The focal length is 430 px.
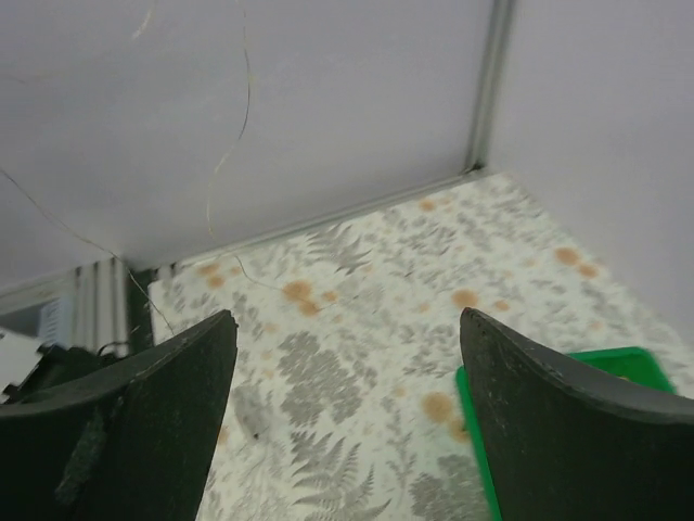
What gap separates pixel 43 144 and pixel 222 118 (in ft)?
0.813

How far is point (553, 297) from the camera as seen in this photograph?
0.651 m

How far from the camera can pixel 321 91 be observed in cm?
68.3

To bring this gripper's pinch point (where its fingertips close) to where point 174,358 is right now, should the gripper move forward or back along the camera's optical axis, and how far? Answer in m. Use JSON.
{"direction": "back", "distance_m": 0.053}

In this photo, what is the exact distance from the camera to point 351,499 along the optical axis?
0.482 metres

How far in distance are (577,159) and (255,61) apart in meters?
0.516

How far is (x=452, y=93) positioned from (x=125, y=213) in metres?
0.613

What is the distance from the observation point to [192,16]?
54.7 centimetres

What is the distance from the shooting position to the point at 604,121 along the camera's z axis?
1.954ft

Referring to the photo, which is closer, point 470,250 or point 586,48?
point 586,48

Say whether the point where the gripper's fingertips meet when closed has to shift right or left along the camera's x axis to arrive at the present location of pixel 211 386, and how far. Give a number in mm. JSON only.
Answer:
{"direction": "left", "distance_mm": 37}

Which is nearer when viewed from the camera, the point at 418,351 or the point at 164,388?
the point at 164,388

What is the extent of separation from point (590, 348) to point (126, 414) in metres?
0.644

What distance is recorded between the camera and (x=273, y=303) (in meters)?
0.672

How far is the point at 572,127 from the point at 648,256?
0.735 ft

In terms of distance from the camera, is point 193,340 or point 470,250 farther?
point 470,250

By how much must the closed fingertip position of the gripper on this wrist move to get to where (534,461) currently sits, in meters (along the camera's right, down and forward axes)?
(0.040, 0.022, -0.060)

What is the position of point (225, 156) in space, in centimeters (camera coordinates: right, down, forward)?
(-20.9, -17.9, 70.1)

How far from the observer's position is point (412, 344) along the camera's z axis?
61.1cm

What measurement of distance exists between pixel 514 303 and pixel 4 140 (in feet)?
2.477

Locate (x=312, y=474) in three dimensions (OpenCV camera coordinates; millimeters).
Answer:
(-46, 249, 501)

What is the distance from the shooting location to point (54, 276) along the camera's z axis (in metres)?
0.733

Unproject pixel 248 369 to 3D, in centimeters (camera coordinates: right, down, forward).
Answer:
(-14.4, 14.7, 59.8)

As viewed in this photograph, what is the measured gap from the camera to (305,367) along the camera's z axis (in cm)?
59.6

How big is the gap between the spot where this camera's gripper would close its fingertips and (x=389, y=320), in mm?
498

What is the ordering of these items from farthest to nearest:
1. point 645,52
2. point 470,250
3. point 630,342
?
1. point 470,250
2. point 630,342
3. point 645,52

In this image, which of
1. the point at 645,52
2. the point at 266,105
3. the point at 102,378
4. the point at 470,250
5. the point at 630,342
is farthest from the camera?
the point at 470,250
